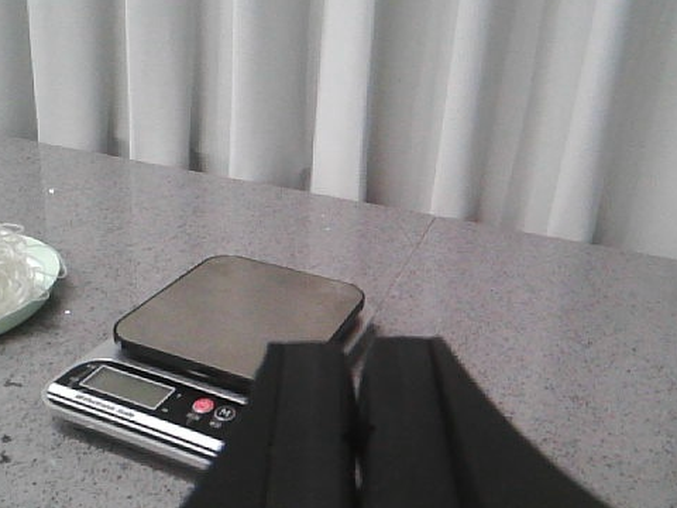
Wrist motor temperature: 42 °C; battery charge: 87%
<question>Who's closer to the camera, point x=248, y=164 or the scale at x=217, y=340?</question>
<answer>scale at x=217, y=340</answer>
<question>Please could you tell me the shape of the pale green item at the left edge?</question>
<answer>Round, partly out of view</answer>
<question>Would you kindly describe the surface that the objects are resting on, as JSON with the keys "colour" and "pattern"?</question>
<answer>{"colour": "grey", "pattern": "speckled"}</answer>
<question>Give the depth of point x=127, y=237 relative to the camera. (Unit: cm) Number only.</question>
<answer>67.8</answer>
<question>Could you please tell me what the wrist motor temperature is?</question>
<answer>The wrist motor temperature is 42 °C.</answer>
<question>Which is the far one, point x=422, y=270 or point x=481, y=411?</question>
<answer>point x=422, y=270</answer>
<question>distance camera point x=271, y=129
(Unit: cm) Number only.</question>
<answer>83.9</answer>
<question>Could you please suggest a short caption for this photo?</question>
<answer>Digital scale beside a gripper</answer>
